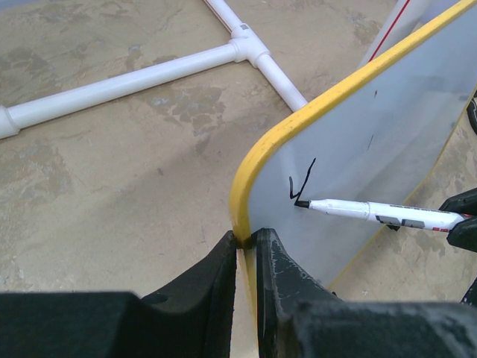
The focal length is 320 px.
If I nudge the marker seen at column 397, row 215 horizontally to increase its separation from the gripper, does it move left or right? right
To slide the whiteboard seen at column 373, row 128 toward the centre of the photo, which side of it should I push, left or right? right
